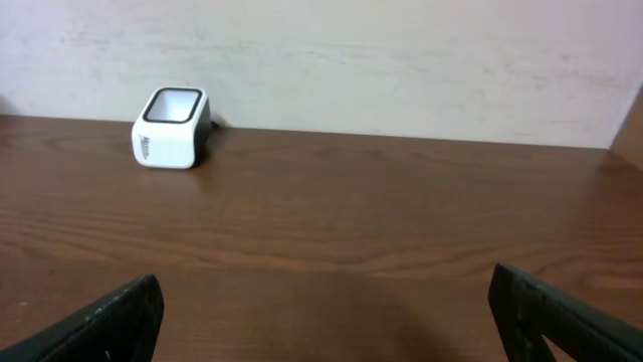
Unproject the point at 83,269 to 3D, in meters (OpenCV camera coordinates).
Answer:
(-0.221, 0.085, 0.304)

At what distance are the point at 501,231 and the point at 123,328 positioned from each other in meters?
0.412

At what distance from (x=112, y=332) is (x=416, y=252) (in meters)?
0.321

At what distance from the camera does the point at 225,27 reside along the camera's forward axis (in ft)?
1.662

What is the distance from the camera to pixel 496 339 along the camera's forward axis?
268 mm

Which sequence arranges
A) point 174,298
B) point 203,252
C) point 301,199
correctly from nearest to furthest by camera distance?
point 174,298, point 203,252, point 301,199

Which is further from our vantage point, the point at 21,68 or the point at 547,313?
the point at 21,68

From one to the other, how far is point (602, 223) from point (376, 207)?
289 mm

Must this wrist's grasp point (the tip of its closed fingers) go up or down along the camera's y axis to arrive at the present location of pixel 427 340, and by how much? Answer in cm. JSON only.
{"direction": "down", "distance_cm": 9.6}

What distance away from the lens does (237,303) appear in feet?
0.933

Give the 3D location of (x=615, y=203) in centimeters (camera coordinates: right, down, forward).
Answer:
(41.9, 3.4, 45.5)

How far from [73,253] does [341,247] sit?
0.882 feet

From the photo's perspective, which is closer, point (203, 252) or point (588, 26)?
point (203, 252)

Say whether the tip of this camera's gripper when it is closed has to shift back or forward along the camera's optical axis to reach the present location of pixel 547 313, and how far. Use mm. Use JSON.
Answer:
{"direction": "back", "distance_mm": 23}

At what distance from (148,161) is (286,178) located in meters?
0.196

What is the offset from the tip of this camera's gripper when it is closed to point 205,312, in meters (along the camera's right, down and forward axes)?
(-0.096, 0.077, 0.180)

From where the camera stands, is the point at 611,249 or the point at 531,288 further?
the point at 611,249

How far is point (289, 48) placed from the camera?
0.521 meters

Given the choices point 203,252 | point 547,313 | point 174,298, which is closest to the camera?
point 547,313

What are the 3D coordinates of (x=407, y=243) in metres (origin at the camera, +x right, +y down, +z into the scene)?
(0.098, 0.071, 0.361)

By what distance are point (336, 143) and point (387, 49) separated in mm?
172

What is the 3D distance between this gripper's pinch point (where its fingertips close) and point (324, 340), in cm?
18.9

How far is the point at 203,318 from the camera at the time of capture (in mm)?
270

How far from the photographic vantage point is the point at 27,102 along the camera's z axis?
57.7cm

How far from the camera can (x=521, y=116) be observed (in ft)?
1.882

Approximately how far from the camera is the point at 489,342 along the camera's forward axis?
266 mm

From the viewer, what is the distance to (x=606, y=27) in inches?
19.51
